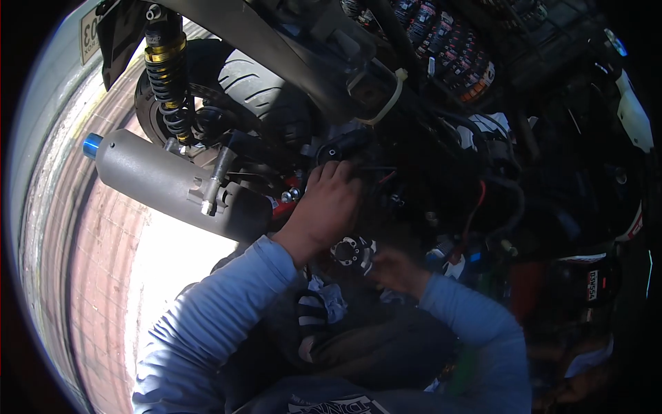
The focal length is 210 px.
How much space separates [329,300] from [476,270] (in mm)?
771

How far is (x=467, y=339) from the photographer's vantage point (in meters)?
0.272

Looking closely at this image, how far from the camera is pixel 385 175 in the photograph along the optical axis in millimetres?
381

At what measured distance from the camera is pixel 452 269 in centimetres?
87.0

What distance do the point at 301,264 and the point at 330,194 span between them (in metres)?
0.100

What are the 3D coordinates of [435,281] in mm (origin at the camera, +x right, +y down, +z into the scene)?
(180, 146, 334)

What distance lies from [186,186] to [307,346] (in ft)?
1.797

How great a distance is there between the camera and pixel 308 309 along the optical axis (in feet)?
2.032

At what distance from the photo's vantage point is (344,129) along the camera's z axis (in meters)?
0.393

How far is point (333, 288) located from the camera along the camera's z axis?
0.694 metres

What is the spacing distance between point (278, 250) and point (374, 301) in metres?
0.557

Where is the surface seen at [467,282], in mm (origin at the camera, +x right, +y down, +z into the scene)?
(696, 431, 900)

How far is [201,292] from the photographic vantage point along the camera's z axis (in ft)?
0.633

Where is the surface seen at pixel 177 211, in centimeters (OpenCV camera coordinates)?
(-26.8, 1.8, 28.7)

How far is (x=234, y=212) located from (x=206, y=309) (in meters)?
0.197

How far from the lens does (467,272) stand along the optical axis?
0.884m

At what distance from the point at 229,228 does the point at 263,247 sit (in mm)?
153

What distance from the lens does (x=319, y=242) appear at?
26.6cm
